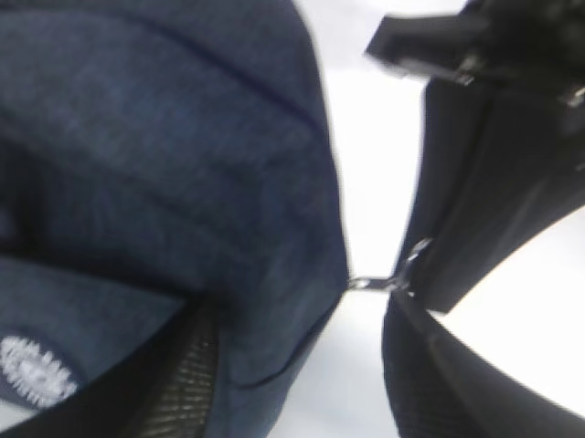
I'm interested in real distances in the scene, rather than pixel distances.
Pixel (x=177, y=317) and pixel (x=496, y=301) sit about 25.3 centimetres from each other.
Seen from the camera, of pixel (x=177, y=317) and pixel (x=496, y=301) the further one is pixel (x=496, y=301).
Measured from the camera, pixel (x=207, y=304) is 10.8 centimetres away.
